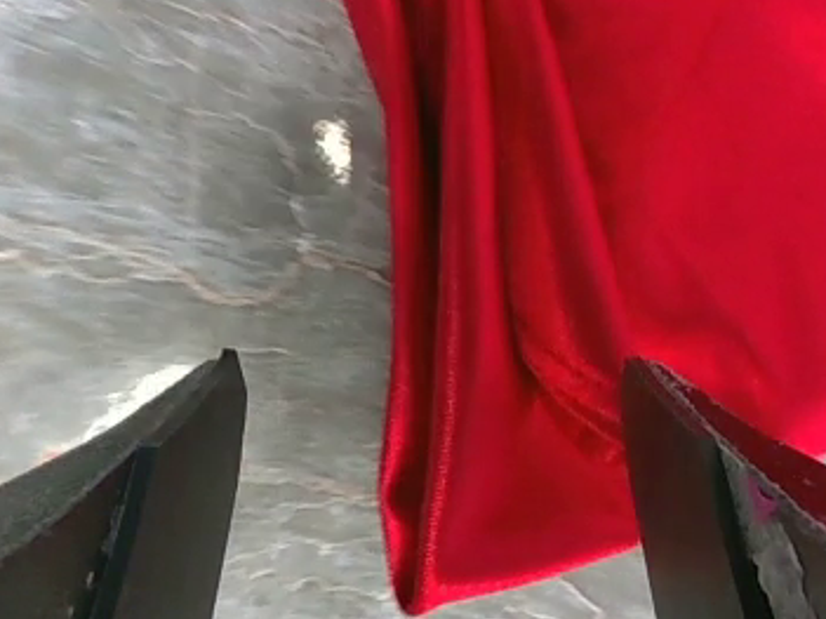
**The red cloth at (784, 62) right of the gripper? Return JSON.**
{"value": true}

